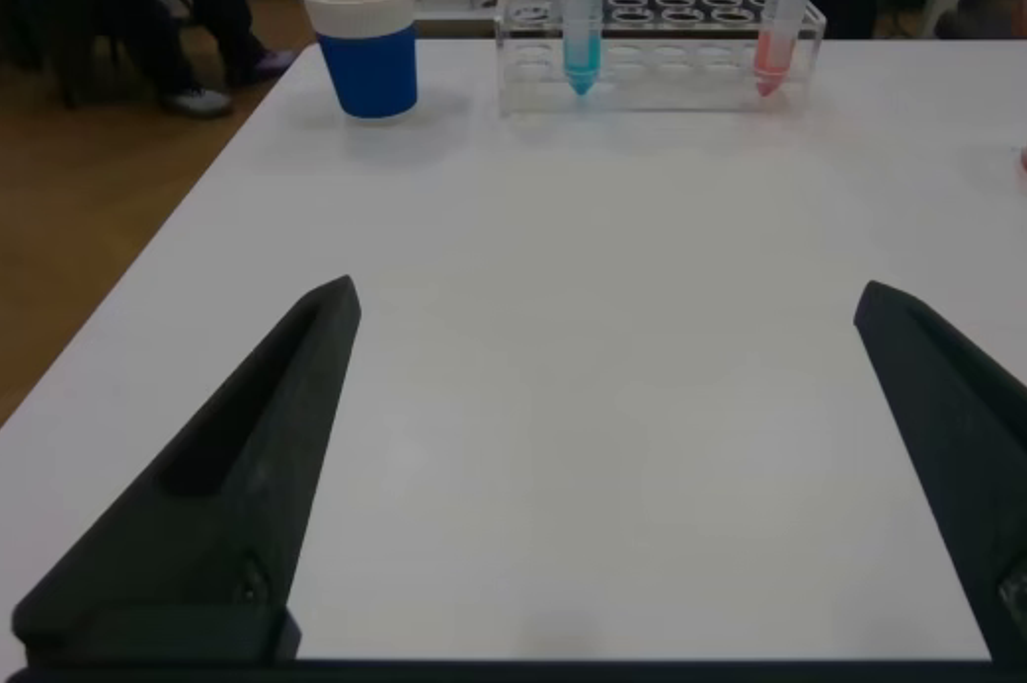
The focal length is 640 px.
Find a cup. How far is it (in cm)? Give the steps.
Location: (360, 2)
Endpoints: (320, 47), (413, 45)
Span in the image = sqrt((413 - 320)^2 + (47 - 45)^2) = 93 px
Physical span ≈ 6.4 cm
Distance = focal length * physical span / span in the image = 640 * 6.4 / 93 = 44.0 cm
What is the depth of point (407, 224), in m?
0.385
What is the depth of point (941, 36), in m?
1.411
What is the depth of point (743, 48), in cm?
48.1
